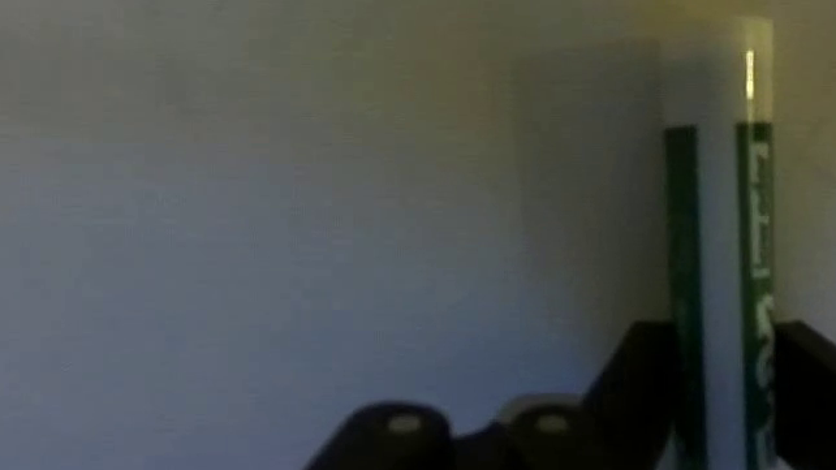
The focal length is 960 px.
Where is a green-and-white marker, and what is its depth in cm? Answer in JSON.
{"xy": [716, 65], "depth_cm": 16.1}
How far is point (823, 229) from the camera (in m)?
0.170
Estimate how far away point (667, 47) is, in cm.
16.4
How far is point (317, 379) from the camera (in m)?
0.167
